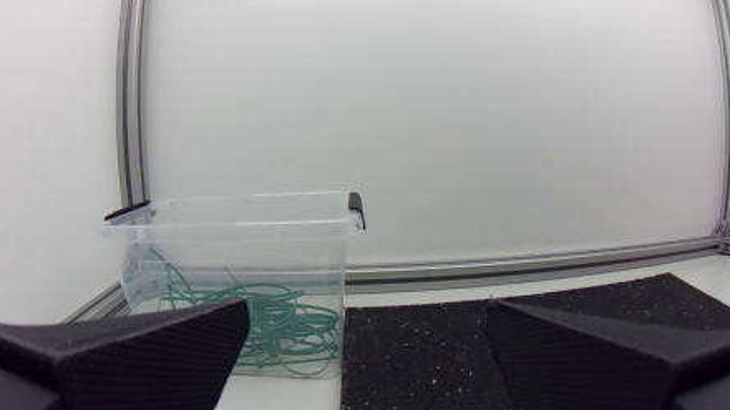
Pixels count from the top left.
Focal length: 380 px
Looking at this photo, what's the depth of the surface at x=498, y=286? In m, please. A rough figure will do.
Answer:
About 0.60 m from the camera.
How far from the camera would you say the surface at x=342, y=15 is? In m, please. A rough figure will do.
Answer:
Looks like 0.57 m.
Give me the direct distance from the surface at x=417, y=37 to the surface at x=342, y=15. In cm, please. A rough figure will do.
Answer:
13 cm or so.
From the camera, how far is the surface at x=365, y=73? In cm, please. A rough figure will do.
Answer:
Somewhere near 59 cm.
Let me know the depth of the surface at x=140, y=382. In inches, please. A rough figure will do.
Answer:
2 in from the camera.
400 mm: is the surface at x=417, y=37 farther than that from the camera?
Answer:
Yes
